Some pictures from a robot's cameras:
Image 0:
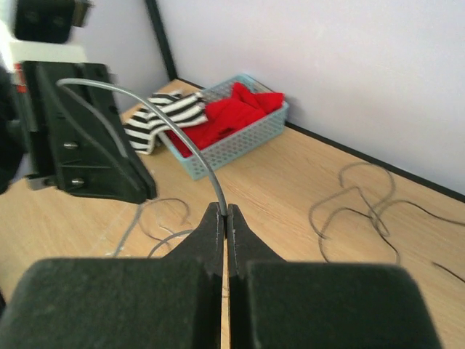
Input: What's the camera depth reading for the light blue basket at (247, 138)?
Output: 67.4 cm
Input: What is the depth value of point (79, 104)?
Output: 21.0 cm
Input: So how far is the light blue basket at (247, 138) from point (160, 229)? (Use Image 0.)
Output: 28.3 cm
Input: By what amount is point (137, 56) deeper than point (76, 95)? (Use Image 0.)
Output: 70.2 cm
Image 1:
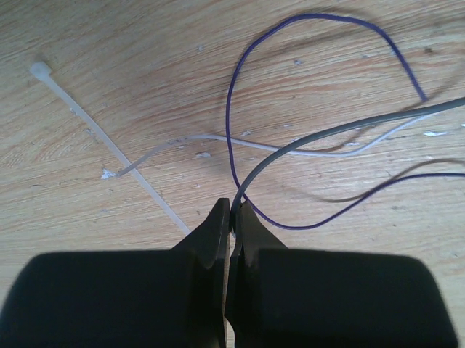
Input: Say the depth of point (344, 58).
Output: 12.4 cm
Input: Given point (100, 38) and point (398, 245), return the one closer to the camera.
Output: Point (100, 38)
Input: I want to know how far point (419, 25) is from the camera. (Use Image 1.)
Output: 11.4 cm
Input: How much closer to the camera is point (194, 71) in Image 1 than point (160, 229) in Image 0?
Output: 46.0 cm
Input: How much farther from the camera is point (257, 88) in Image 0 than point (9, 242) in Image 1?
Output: 53.1 cm
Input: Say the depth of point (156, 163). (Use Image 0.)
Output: 73.2 cm
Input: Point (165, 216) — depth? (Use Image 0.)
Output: 61.9 cm
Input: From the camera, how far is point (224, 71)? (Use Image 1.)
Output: 13.6 cm
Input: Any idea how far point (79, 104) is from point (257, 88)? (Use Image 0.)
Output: 61.3 cm
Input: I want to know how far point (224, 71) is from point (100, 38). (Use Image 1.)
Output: 6.3 cm
